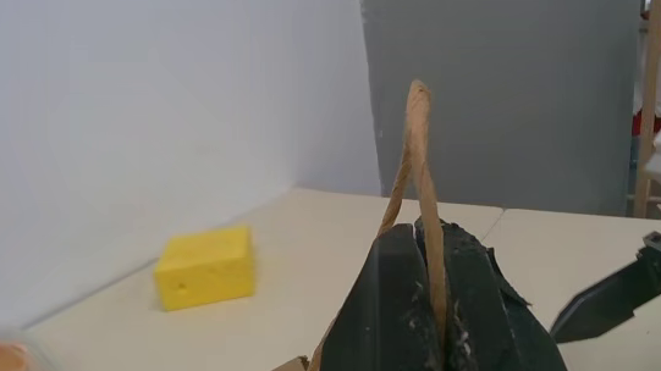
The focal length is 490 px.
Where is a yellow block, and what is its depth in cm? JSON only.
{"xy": [204, 269], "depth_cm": 51.3}
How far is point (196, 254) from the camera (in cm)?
53.3
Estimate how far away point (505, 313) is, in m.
0.065
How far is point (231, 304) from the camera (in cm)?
52.1
